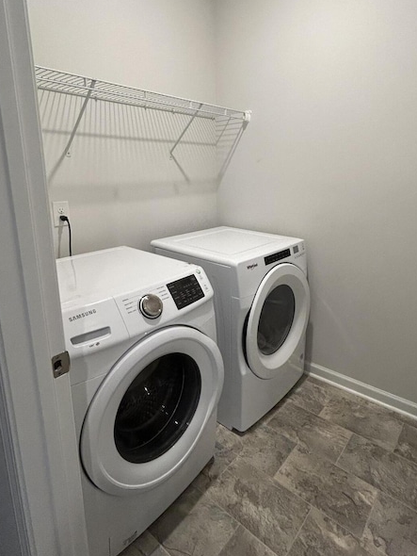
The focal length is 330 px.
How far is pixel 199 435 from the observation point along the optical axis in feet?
4.43

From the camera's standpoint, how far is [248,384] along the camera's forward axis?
167 centimetres

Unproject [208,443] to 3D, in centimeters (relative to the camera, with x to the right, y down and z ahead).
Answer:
(1, 70, 152)

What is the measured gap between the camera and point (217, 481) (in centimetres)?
154

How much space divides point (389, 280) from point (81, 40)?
1.93m

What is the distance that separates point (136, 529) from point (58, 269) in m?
0.98

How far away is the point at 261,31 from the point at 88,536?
7.95ft

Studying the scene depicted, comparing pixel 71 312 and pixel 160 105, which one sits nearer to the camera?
pixel 71 312

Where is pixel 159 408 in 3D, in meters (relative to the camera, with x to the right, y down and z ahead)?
(-0.18, 0.49, 1.37)

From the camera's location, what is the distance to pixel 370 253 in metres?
1.71

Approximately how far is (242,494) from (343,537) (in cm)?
40

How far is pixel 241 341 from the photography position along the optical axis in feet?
5.16

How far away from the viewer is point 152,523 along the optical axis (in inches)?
54.6

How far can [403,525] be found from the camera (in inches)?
51.8

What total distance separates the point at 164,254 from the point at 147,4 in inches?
53.4

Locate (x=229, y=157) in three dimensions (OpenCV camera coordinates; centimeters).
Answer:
(15, -83, 215)

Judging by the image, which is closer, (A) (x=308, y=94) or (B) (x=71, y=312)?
(B) (x=71, y=312)

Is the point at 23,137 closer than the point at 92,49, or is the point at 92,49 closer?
the point at 23,137

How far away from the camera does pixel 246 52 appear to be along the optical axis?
6.09 feet

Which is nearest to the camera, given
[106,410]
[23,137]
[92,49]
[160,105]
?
[23,137]

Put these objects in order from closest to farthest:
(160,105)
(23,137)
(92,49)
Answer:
(23,137) → (92,49) → (160,105)

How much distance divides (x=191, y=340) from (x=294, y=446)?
0.90m

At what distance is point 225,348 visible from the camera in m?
1.61
